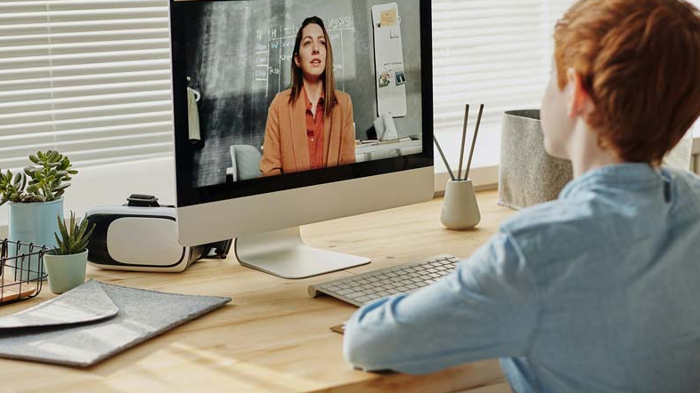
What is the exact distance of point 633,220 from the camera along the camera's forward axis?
104 cm

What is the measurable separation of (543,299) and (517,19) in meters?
1.78

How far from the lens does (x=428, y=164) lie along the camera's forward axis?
73.9 inches

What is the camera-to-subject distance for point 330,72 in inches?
66.7

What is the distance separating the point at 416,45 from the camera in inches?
71.9

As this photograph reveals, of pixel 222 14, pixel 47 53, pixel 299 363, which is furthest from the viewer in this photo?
pixel 47 53

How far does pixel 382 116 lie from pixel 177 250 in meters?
0.45

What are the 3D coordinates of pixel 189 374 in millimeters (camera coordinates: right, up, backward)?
(-206, -229, -1231)

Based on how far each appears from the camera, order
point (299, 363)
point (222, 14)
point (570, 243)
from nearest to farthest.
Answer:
point (570, 243), point (299, 363), point (222, 14)

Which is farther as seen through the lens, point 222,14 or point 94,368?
point 222,14

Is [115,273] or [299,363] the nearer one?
[299,363]

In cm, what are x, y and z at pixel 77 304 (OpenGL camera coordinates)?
(-42, -17, -149)

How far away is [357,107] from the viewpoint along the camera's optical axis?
1740mm

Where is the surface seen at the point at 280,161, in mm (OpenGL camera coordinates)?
(-119, 61, -1659)

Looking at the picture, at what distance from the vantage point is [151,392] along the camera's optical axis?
1.18 metres

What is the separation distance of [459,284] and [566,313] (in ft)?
0.40

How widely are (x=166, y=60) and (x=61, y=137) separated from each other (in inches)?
11.3

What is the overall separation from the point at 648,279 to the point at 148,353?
68cm

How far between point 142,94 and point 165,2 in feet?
0.71

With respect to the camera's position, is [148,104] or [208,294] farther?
[148,104]

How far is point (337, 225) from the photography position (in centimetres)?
209

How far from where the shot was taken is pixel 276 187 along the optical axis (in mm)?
1658

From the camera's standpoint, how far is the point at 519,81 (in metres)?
2.70
